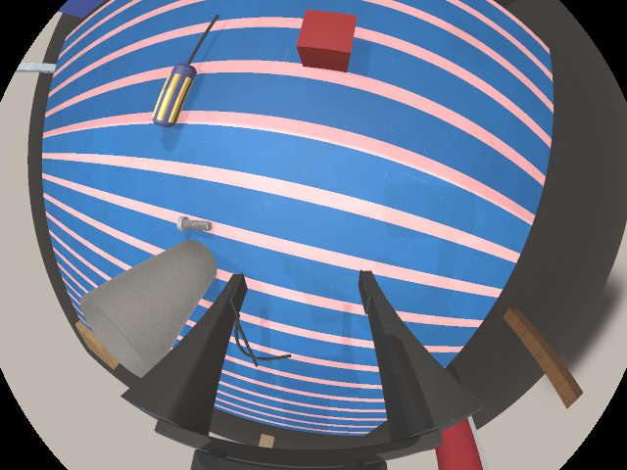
Query: What's the distance to the spot at 260,251 from the camera position? (in cm)
Result: 16.6
Query: Judging from the image, how far is the bolt at 193,224 from the cup at 149,305? (in cm)
Result: 8.0
Query: please estimate depth for the screwdriver at 176,89
(in cm)
Result: 10.7
Query: Which is closer: the spot at 124,169, the block at 326,39?
Result: block at 326,39
Query: Nearer to camera: the cup at 149,305, or the bolt at 193,224?
Result: cup
Query: What's the z-distance of the spot at 328,220 from the camera? (in cm)
Result: 15.3
